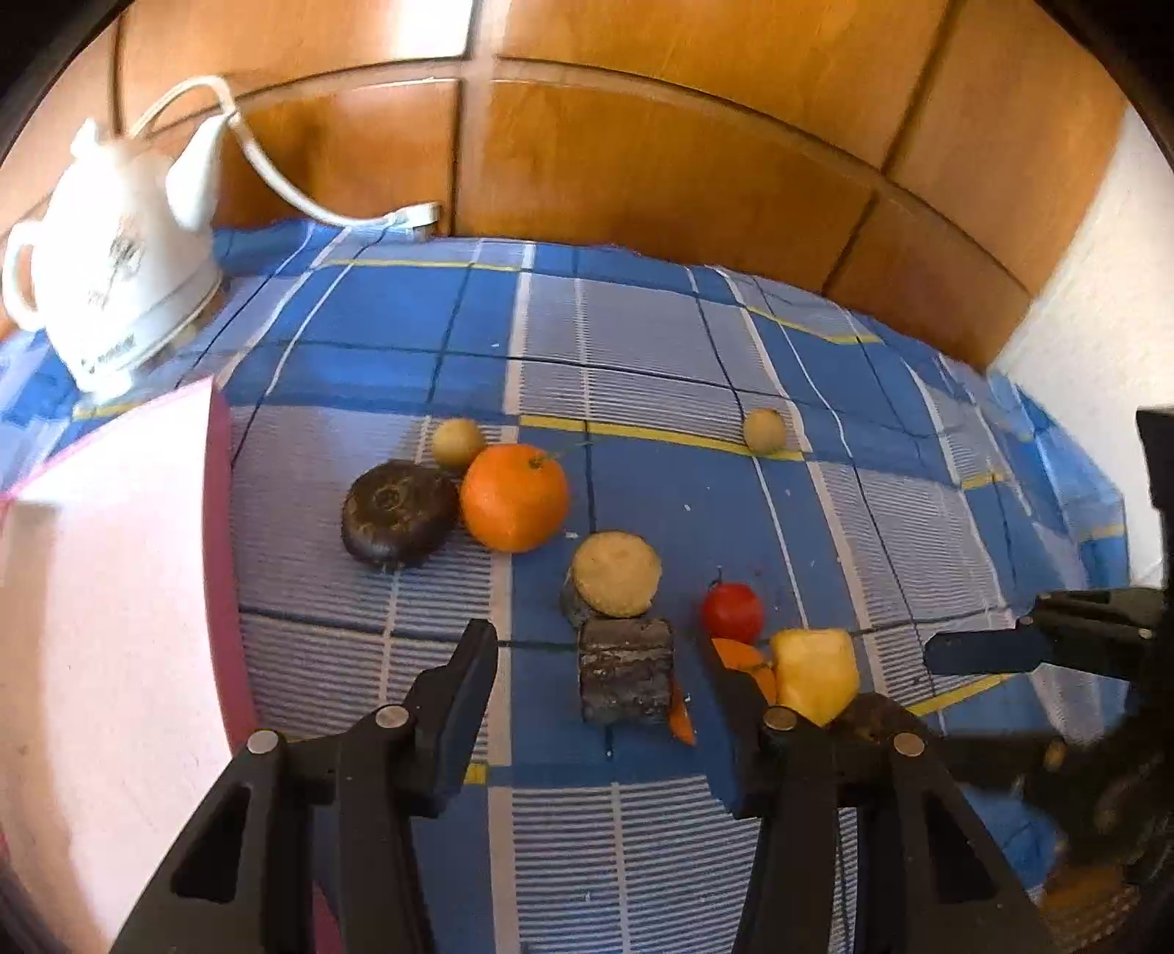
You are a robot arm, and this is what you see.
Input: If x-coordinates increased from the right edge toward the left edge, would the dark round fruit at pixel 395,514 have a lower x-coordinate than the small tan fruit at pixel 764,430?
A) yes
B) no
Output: B
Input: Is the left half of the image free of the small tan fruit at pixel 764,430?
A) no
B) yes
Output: B
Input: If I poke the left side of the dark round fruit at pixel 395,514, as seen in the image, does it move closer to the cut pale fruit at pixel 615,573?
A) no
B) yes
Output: B
